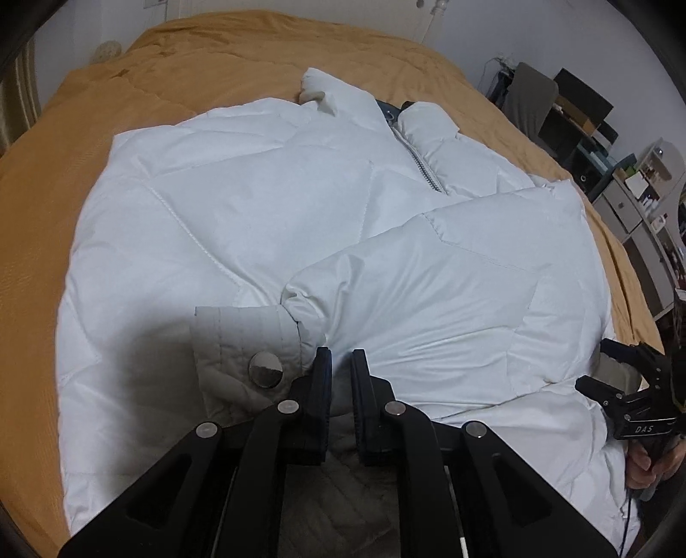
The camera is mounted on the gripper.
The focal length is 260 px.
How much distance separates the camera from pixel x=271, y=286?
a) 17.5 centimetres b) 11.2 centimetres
b
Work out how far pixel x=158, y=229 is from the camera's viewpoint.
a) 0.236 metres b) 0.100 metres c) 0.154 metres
b
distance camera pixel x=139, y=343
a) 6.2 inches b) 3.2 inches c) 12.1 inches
b
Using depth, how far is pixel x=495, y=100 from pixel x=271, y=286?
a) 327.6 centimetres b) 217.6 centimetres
b
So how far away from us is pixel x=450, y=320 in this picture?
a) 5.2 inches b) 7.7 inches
a
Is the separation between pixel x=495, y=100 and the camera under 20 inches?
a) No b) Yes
a
